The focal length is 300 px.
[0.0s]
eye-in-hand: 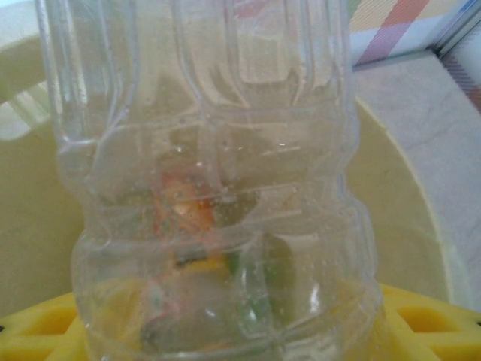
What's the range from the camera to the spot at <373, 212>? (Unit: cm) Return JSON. {"value_cm": 17.6}
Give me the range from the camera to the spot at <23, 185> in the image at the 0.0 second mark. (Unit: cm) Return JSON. {"value_cm": 19.2}
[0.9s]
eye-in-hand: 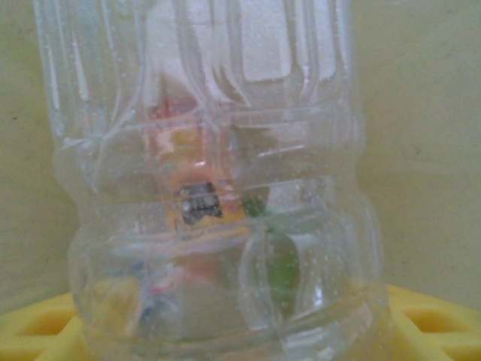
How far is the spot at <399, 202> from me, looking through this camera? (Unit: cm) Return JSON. {"value_cm": 15.6}
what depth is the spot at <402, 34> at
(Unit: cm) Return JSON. {"value_cm": 14.3}
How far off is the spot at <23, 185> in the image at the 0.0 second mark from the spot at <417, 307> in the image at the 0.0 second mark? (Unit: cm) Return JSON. {"value_cm": 22.3}
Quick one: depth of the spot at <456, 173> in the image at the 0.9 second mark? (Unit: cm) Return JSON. {"value_cm": 12.9}
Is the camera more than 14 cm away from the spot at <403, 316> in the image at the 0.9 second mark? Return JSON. {"value": false}
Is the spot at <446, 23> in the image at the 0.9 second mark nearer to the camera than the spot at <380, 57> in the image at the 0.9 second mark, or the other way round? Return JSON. {"value": "spot at <446, 23> in the image at the 0.9 second mark"}
